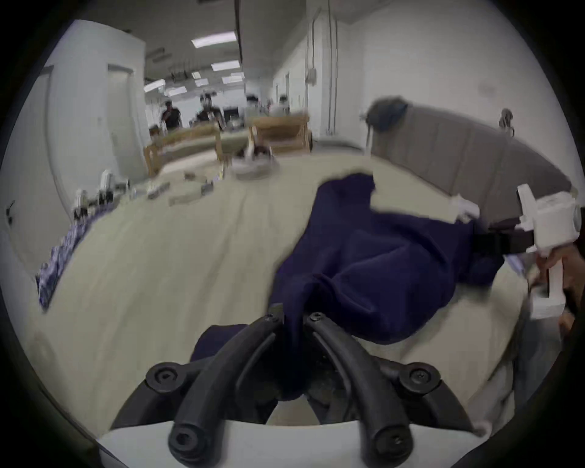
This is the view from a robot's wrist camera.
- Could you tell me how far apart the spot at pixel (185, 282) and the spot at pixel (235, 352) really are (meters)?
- 0.268 m
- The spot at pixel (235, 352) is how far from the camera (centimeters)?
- 6.1 cm
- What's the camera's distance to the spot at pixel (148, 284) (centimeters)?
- 25.3 cm
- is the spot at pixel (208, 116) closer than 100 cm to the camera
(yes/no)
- no
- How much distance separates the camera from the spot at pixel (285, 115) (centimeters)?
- 117.0 cm
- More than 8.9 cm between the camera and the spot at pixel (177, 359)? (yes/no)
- yes
